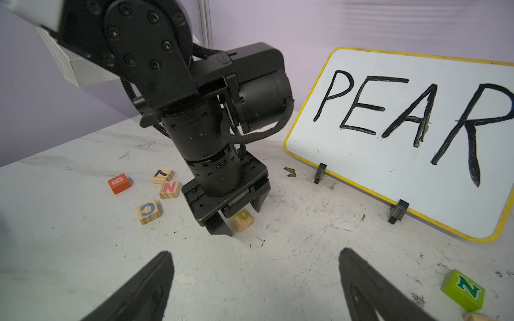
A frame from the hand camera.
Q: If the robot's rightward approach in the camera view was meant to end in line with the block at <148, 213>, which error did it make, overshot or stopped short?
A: overshot
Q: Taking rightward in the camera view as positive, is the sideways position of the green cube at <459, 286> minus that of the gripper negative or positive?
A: positive
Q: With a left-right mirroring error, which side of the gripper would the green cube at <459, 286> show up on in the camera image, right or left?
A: left
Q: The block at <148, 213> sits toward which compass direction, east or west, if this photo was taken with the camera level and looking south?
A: east
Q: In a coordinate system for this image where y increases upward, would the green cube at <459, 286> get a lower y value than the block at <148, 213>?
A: yes
